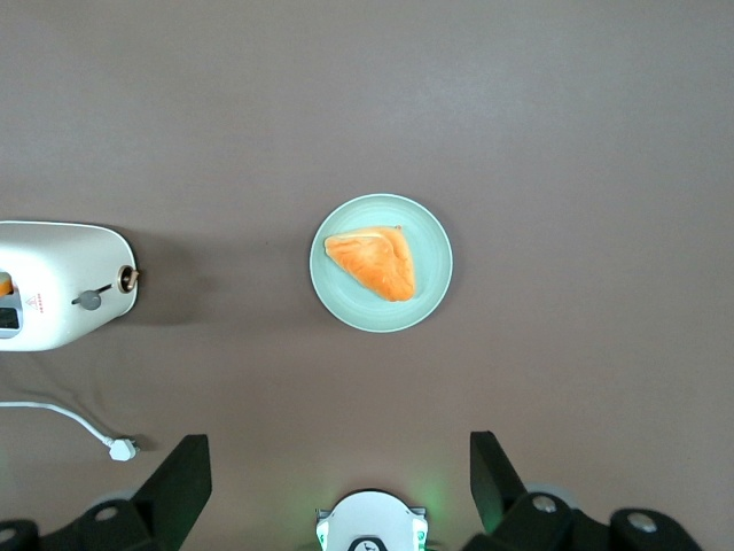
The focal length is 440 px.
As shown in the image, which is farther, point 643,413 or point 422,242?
point 643,413

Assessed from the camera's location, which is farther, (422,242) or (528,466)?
(528,466)

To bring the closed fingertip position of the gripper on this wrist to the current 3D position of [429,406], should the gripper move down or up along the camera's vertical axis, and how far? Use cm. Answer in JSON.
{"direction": "down", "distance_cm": 15.3}

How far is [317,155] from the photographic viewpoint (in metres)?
0.605

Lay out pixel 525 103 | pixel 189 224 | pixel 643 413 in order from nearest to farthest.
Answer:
pixel 525 103
pixel 189 224
pixel 643 413

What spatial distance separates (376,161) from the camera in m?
0.605

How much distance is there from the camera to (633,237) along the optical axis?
62.3cm

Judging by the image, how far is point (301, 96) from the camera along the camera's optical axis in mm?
587

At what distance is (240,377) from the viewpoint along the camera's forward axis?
69.3cm

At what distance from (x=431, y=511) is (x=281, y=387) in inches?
13.26

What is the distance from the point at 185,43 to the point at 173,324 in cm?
39.6

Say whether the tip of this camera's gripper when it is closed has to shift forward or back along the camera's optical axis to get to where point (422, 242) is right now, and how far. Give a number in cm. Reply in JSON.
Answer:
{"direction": "forward", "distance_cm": 46.9}

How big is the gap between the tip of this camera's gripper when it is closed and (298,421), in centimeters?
59.4

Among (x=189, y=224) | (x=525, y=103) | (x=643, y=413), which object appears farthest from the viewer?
(x=643, y=413)

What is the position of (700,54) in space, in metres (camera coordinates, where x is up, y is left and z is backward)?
(0.285, -0.421, -0.562)

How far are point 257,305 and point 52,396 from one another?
382 mm

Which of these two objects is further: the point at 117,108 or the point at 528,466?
the point at 528,466

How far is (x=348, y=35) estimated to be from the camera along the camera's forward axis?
0.567 metres

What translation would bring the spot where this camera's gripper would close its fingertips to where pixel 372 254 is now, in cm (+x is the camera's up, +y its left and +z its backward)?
(8.3, -1.0, -44.4)

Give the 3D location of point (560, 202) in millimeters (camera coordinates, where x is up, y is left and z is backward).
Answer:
(103, -262, -613)

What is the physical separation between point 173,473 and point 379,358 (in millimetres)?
574

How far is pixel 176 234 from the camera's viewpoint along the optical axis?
0.638m

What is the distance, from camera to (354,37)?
1.861 ft

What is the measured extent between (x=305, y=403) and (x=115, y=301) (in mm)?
314

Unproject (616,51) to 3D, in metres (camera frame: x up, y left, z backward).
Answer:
(0.291, -0.315, -0.564)

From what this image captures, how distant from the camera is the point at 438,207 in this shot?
61.9 cm

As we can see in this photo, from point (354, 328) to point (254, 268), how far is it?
0.571ft
